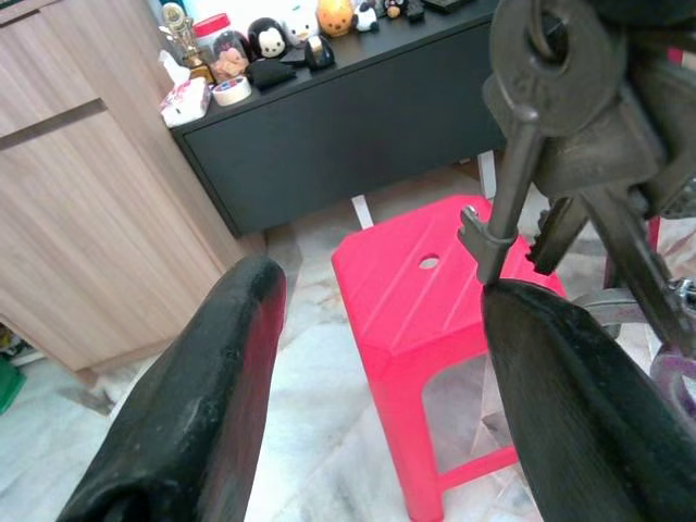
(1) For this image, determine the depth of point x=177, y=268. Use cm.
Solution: Approx. 107.0 centimetres
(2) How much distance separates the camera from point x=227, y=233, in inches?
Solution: Approx. 46.6 inches
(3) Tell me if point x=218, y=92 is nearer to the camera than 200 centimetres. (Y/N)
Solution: Y
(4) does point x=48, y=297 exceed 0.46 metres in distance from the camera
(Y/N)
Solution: Y
